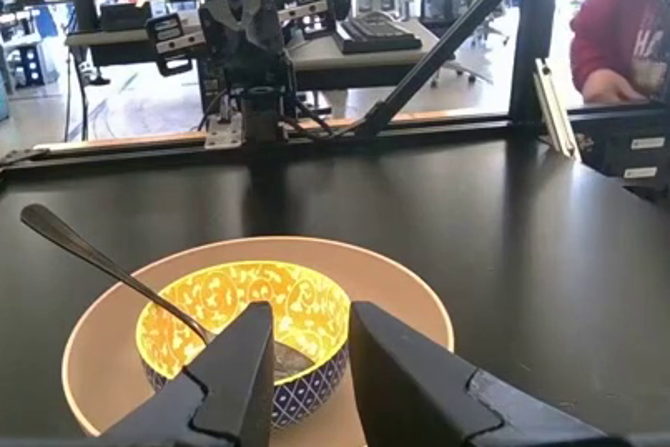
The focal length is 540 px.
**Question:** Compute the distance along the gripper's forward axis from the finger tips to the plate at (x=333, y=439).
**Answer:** About 0.132 meters.

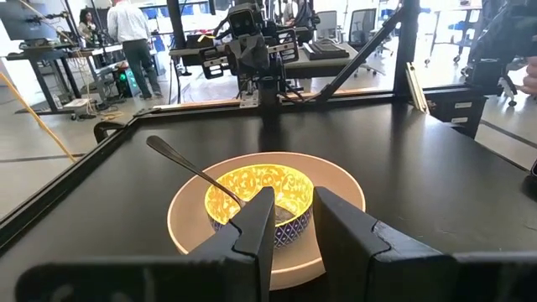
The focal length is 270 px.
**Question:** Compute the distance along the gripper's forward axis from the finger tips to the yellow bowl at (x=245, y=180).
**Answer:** About 0.212 meters.

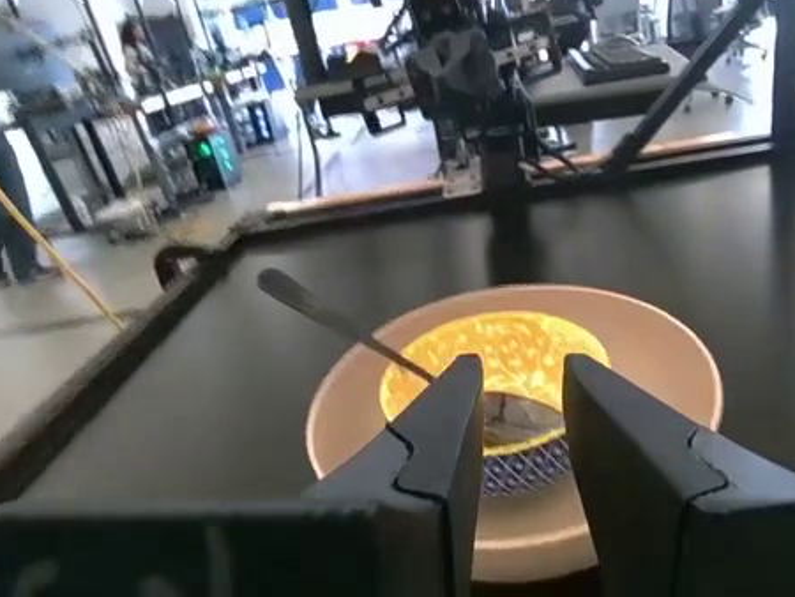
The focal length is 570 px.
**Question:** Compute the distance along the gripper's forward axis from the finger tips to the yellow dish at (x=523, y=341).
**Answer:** About 0.211 meters.

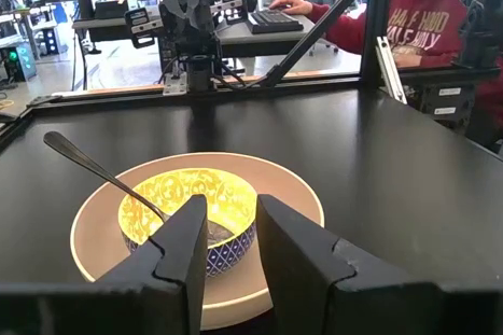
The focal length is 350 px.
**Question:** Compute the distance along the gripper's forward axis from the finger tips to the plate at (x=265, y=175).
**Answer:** About 0.234 meters.

